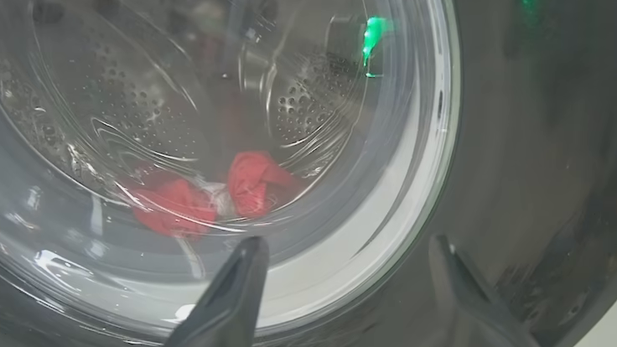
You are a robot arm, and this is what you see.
the spot at (x=193, y=252) camera range ... 35.1 cm
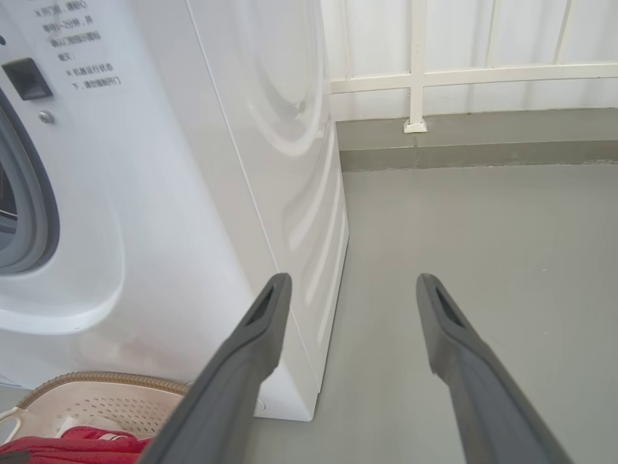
the machine seen at (x=189, y=193) camera range ... 21.2 cm
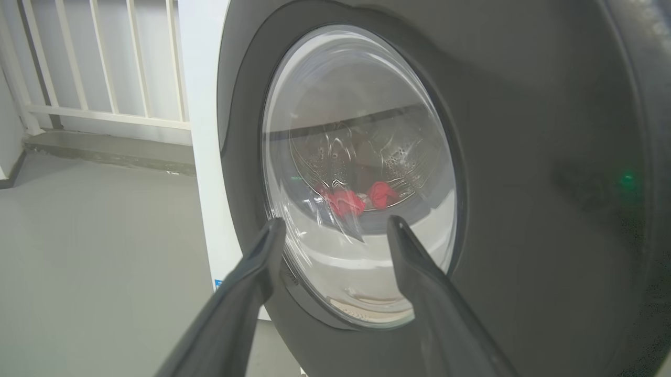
the spot at (x=128, y=117) camera range ... 118.2 cm
